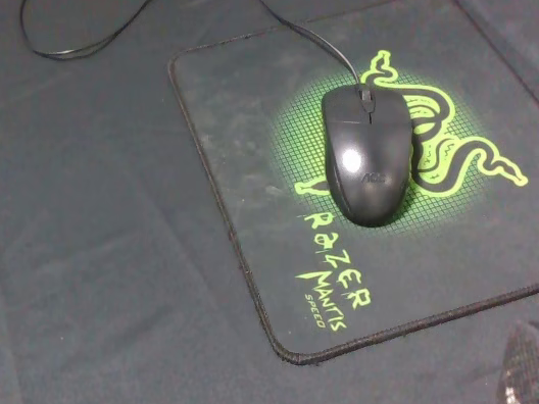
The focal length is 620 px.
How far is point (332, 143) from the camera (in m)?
0.403
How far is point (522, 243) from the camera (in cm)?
39.2
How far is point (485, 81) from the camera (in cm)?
46.4
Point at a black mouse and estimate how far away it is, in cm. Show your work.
Position in the image: (368, 123)
Endpoints: (324, 157), (410, 152)
Apparent span = sqrt((410 - 324)^2 + (157 - 152)^2) = 86 px
True span ≈ 5.3 cm
Depth = focal length * true span / apparent span = 620 * 5.3 / 86 = 38.2 cm
